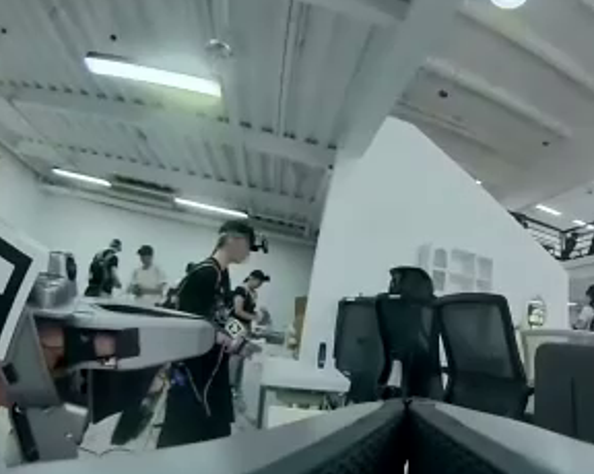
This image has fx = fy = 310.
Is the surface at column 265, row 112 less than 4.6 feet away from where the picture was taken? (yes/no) no
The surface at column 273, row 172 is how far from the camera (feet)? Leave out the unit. 13.8
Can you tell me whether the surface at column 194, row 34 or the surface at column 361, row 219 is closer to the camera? surface at column 194, row 34
